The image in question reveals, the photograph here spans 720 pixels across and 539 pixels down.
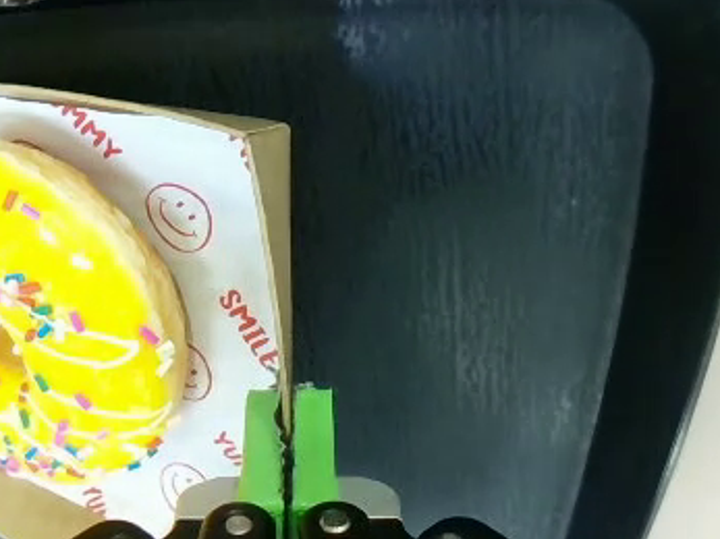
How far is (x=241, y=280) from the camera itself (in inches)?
5.90

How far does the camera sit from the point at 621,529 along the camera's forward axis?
0.224 meters

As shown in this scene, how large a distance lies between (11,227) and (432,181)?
10.2 cm

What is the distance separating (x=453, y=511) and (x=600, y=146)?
0.440ft

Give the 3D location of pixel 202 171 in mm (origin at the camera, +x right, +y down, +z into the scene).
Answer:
(-30, -19, 140)

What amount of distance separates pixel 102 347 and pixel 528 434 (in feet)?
0.456

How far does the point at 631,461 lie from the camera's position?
0.214m

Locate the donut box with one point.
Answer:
(86, 108)

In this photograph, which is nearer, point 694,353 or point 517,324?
point 694,353

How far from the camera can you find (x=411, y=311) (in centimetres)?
20.8

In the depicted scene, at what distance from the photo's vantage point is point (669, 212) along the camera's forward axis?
0.179m

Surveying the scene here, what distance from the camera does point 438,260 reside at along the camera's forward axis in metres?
0.200

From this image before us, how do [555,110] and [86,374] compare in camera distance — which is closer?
[86,374]

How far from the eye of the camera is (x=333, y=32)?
0.560 ft

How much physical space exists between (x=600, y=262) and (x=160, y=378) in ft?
0.390

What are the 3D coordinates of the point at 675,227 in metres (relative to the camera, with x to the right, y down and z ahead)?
(0.080, -0.010, 0.179)

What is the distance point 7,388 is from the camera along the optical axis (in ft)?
0.510

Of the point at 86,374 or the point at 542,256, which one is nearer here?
the point at 86,374

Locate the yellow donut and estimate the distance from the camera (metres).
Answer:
(77,278), 0.137 metres
